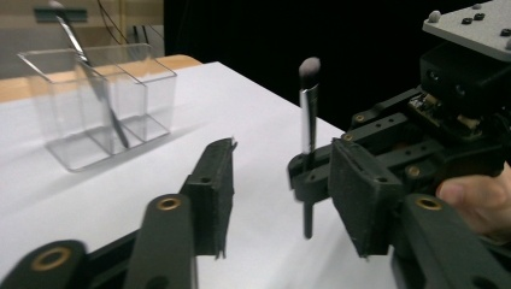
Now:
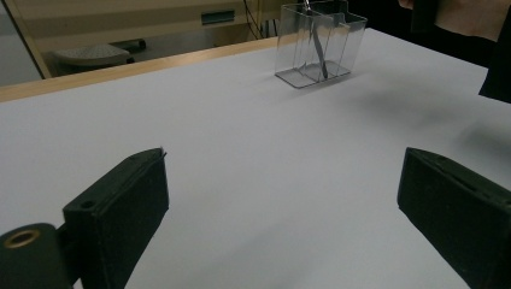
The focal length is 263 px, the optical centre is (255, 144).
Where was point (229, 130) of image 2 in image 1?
out of view
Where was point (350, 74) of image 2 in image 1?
[168, 135]
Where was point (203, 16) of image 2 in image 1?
[37, 11]
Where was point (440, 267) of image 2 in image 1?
out of view
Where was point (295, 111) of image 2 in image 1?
[47, 222]
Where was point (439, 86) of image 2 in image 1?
[269, 147]
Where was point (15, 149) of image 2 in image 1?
out of view
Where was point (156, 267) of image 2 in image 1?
out of view
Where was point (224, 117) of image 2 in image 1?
out of view
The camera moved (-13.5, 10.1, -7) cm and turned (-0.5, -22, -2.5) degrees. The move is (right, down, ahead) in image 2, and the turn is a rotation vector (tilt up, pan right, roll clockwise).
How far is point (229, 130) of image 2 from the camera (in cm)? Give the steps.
Match in image 1: out of view, so can't triangulate
Estimated depth ≈ 30.1 cm
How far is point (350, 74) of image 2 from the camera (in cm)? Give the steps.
Match in image 1: (168, 135)
Lens distortion: small
Corrected for the turn = (168, 135) rotated by (0.5, 22, 2.5) degrees = (272, 132)
Parallax in x = 272 - 350 = -78 px
Pixels from centre = 272 - 255 = 17 px
Depth = (focal length · move right - pixels from centre · move ahead) / parallax = (263 · (-13.5) - 17 · (-7)) / (-78) = (-3550.5 - (-119)) / (-78) = -3431.5 / (-78) = 44.0 cm
